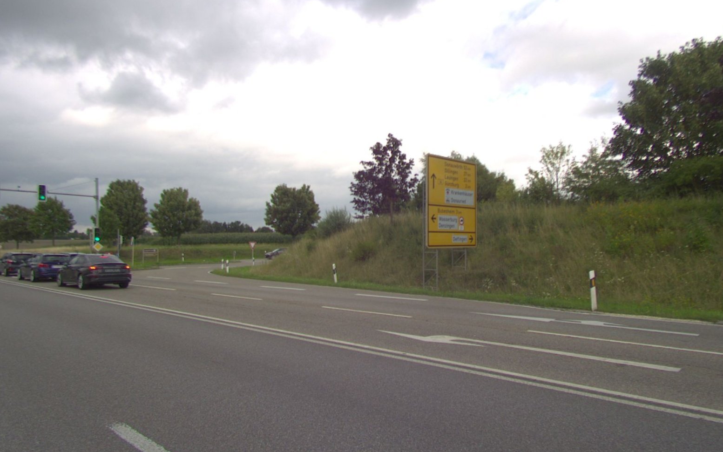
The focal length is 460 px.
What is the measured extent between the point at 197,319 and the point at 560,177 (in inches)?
950

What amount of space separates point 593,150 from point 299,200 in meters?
55.1

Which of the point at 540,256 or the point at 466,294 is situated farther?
the point at 540,256

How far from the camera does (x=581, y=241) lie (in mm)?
19059

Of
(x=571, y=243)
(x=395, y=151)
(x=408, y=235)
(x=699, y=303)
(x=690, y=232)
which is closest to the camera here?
(x=699, y=303)

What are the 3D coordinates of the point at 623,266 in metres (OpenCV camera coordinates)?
(9.54, 1.45, 16.60)

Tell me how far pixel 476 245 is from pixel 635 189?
9570 millimetres

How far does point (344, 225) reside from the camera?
121ft

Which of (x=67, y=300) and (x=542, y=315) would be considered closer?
(x=542, y=315)

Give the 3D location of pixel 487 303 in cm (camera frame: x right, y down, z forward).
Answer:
(404, 240, 1468)

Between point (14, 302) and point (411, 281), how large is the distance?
15.4m

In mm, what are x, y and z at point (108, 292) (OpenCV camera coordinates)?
(-9990, 2547, 18573)

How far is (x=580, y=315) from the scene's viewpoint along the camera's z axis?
11291mm

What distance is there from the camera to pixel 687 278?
1458 cm

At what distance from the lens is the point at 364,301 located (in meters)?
14.6

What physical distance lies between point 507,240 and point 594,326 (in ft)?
42.3

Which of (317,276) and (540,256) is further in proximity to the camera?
(317,276)

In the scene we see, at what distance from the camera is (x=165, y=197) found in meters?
75.6

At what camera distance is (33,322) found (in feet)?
32.5

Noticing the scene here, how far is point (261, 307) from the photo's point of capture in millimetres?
12993

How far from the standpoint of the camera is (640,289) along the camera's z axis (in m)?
14.8

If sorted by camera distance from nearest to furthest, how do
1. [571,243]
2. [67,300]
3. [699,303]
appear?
1. [699,303]
2. [67,300]
3. [571,243]

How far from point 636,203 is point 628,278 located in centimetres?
585
